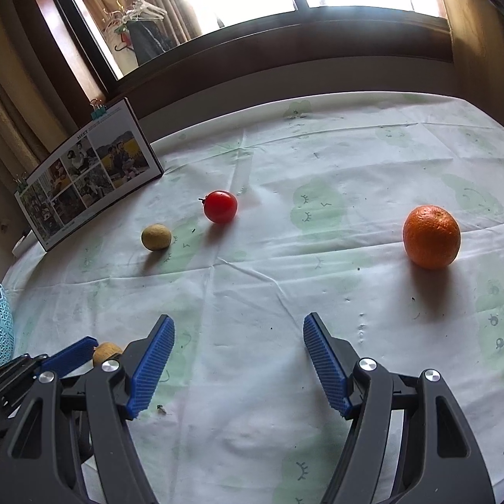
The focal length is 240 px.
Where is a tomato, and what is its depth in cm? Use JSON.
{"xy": [220, 203], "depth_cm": 19.4}
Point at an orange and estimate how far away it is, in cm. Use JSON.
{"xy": [431, 233], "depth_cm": 9.8}
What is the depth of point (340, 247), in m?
0.149
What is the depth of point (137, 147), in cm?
31.0
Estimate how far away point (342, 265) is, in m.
0.140
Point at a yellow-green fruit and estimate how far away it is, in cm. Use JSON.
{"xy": [156, 237], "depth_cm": 20.4}
